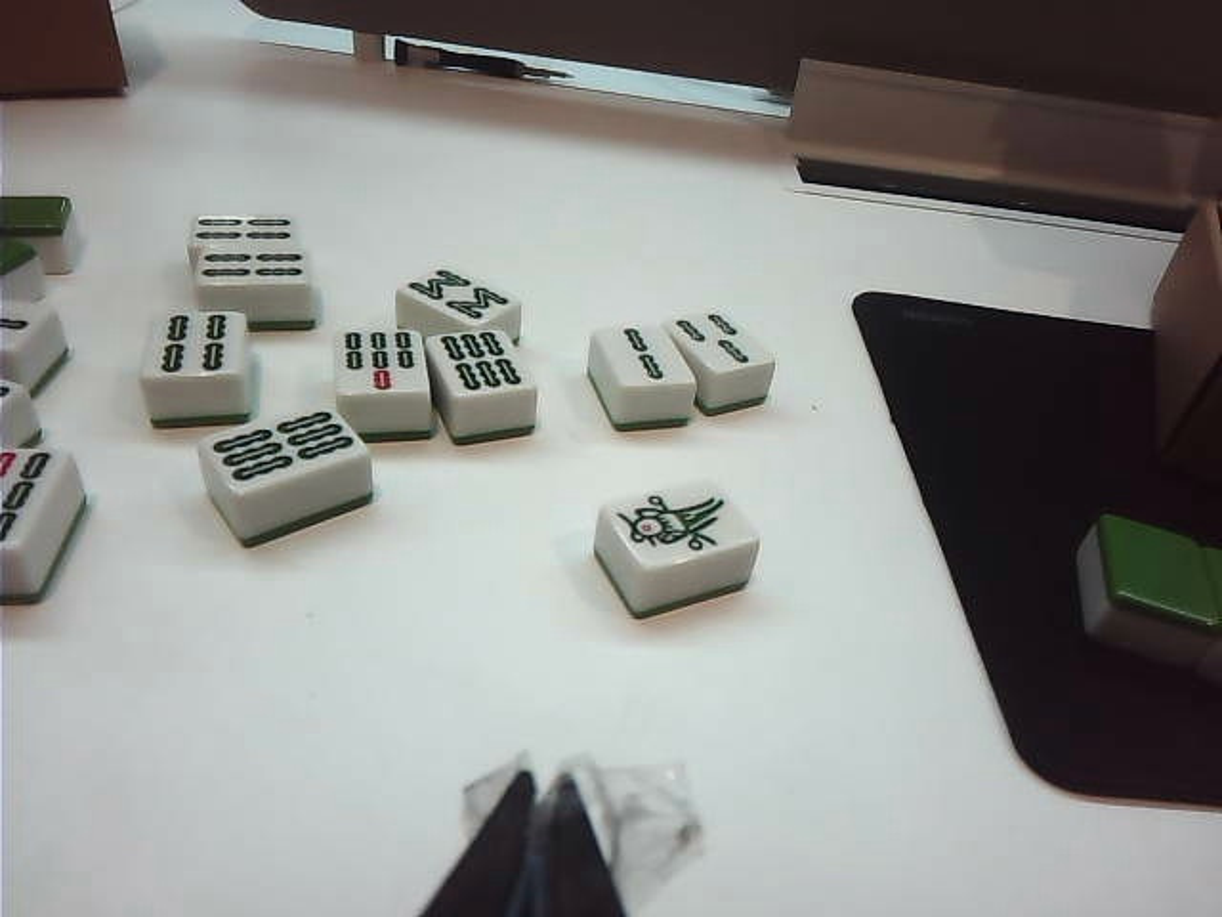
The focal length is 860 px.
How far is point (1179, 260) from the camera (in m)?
0.481
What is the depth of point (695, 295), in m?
0.450
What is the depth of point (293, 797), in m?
0.212
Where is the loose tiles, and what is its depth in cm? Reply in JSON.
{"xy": [673, 545], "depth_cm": 26.6}
